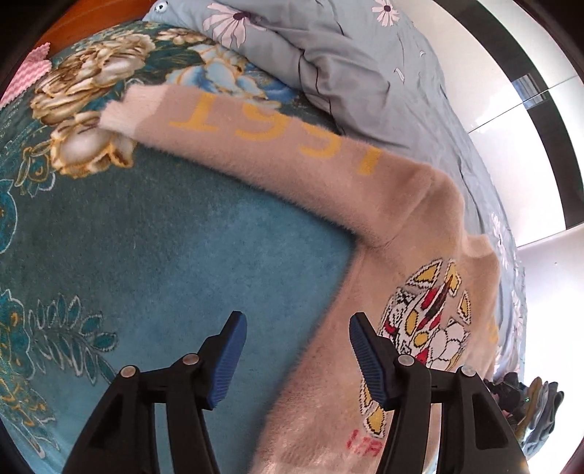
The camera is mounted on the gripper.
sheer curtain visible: No
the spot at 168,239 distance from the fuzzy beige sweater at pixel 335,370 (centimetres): 18.2
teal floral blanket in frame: Yes
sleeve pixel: 277,146
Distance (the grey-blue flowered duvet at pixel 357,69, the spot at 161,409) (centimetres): 43.1
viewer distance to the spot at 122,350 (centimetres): 11.5
